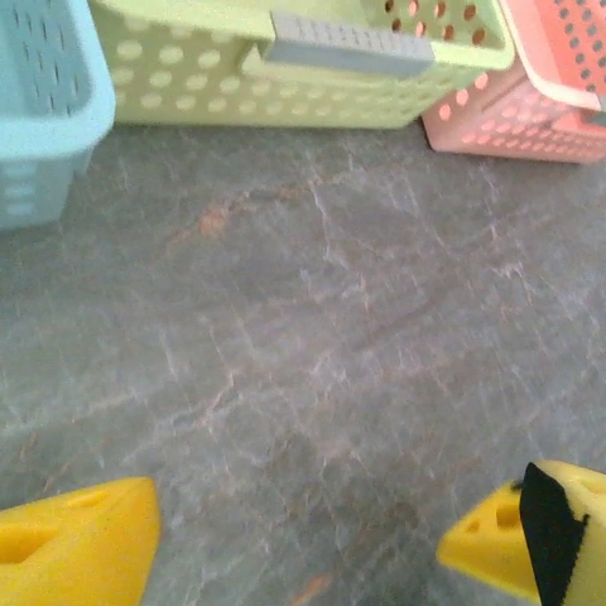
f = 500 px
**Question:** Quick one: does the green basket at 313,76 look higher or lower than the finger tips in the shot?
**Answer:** Higher.

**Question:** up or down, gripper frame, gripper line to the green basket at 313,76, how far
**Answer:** 67 millimeters up.

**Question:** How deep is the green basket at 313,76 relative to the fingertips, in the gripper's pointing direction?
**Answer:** 168 millimeters.

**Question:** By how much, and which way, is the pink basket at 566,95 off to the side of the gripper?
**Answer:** 121 millimeters right.

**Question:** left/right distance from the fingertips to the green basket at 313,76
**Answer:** 12 millimeters left.

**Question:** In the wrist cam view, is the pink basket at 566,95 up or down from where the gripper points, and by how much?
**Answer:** 58 millimeters up.

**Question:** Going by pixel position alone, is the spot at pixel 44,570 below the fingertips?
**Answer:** Yes.

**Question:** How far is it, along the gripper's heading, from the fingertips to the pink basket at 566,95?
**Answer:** 220 millimeters.

